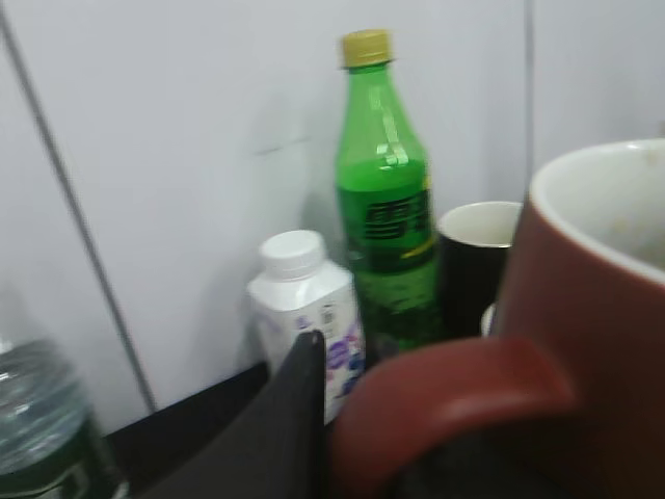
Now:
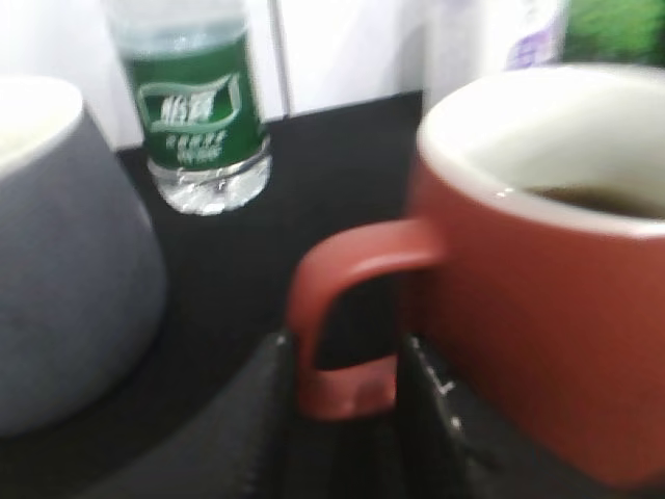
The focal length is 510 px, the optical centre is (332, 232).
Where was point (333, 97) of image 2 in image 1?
[195, 383]
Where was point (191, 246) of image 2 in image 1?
out of view
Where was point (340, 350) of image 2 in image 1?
out of view
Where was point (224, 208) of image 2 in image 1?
out of view
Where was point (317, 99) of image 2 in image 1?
[180, 389]
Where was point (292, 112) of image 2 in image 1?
[158, 407]
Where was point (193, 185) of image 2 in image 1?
out of view
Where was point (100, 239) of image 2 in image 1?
out of view
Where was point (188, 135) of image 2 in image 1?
out of view
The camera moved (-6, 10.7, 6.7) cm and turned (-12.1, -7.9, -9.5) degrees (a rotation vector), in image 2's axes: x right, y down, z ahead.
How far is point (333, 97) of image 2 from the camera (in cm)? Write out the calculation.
Match in image 1: (195, 383)
Lens distortion: small
Without the rotation = (195, 383) rotated by (12.1, 7.9, 9.5) degrees = (259, 252)
Parallax in y = 252 - 97 = 155 px
Pixels from centre = 252 - 232 = 20 px
Depth = (focal length · move down - pixels from centre · move ahead) / parallax = (510 · 10.7 - 20 · 6.7) / 155 = (5457 - 134) / 155 = 5323 / 155 = 34.3 cm
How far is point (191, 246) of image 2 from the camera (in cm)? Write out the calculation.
Match in image 1: out of view, so can't triangulate
Estimated depth ≈ 23.2 cm
